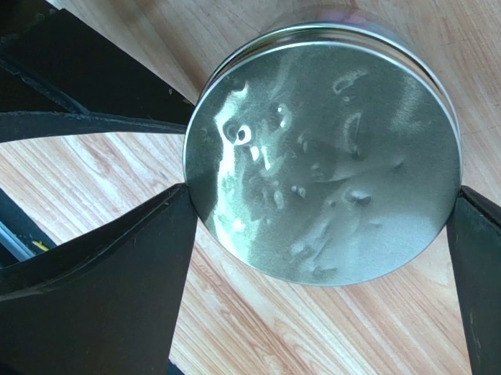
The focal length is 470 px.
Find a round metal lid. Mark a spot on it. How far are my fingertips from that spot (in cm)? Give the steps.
Where the fingertips would meet: pixel (316, 196), depth ≈ 14.9 cm
Round metal lid: pixel (322, 154), depth ≈ 12.7 cm
Forward = object depth − fingertip depth = 12.7 − 14.9 = -2.2 cm
Right of the fingertips ≈ 0.2 cm
Down from the fingertips ≈ -1.4 cm
Straight-line distance = √(forward² + right² + down²) = √((-2.2)² + 0.2² + (-1.4)²) = 2.6 cm
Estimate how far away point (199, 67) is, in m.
0.198
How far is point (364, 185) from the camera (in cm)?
13.0
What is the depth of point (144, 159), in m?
0.219
